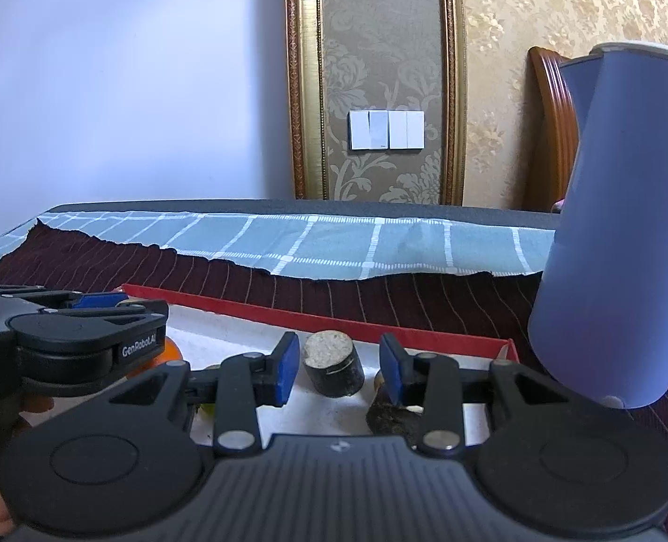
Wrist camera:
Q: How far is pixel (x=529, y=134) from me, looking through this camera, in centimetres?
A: 80.9 centimetres
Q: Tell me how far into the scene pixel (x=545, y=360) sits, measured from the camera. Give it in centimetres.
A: 21.9 centimetres
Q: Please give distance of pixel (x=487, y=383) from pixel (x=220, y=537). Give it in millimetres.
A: 75 millimetres
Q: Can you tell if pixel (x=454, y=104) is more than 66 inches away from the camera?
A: No
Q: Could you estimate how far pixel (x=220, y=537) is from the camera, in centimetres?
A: 3.5 centimetres
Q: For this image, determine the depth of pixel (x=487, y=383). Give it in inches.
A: 3.3 inches
